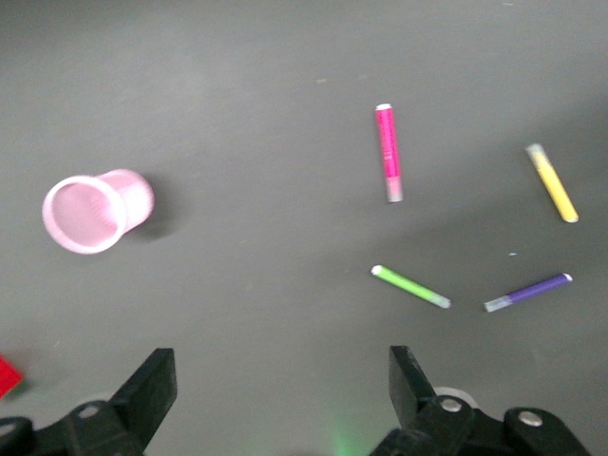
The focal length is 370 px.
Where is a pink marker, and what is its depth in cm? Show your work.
Location: (385, 119)
Edges: (383, 104), (396, 201)
Span in the image = √((396 - 383)² + (201 - 104)²) = 98 px
Actual span ≈ 13.5 cm
Depth = focal length × actual span / span in the image = 370 × 13.5 / 98 = 51.0 cm
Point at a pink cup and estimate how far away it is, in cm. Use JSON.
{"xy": [89, 211], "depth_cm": 50.0}
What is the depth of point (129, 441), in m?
0.086
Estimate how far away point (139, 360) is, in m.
0.593
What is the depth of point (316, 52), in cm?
47.4
